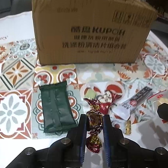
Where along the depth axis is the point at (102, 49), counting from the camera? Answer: Roughly 24 cm from the viewpoint.
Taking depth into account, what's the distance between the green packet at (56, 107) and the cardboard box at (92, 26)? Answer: I'd say 15 cm.
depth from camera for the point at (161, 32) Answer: 196 cm or so.
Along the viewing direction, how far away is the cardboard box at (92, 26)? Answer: Close to 19 cm.
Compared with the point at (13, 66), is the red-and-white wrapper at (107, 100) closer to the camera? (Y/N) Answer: Y.
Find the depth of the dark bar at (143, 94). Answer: Close to 21 cm.
